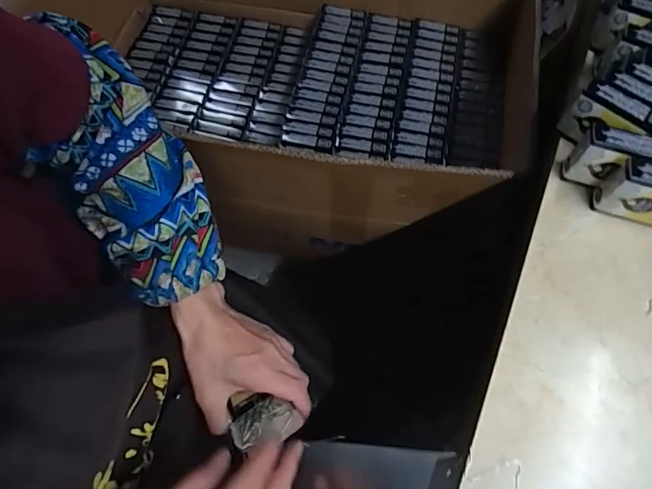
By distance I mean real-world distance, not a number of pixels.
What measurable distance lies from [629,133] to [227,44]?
2.022ft

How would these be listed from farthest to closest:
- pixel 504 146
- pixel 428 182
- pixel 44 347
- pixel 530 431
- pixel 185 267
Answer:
pixel 504 146 → pixel 428 182 → pixel 185 267 → pixel 530 431 → pixel 44 347

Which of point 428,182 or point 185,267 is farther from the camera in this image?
point 428,182

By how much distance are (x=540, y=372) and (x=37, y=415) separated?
293 millimetres

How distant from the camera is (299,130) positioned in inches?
22.91

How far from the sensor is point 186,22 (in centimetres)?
71.7

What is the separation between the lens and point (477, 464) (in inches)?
10.91

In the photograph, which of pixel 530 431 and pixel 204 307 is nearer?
pixel 530 431

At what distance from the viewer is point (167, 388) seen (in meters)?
0.40

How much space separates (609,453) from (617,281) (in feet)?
0.40

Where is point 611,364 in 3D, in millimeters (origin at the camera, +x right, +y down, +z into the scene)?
(203, 85, 294)

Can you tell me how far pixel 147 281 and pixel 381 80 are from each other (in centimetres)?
41.6

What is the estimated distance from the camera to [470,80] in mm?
580

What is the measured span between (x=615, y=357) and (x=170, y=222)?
35.1 cm

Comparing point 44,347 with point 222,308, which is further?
point 222,308

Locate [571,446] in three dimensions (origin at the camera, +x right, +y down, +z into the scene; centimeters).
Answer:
(16.0, 13.1, 27.7)

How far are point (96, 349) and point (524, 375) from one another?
27.1 centimetres

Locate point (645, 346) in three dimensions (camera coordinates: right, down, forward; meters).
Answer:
(0.231, 0.074, 0.296)

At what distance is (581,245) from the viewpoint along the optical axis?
1.063 ft

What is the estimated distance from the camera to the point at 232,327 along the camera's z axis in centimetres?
41.7

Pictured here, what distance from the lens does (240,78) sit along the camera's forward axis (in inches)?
26.66

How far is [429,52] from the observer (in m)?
0.61

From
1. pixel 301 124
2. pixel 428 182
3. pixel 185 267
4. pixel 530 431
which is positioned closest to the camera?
pixel 530 431
